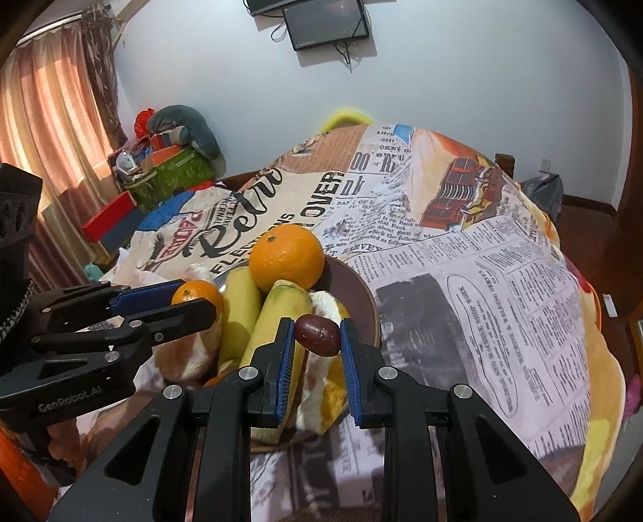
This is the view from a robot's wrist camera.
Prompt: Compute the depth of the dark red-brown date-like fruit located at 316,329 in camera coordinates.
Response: 0.114m

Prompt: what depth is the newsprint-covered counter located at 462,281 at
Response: 0.192m

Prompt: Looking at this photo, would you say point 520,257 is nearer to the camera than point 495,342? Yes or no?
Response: no

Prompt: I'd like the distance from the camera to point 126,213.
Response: 0.881m

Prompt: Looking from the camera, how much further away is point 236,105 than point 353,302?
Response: 1.069m

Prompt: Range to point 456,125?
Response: 1.035m

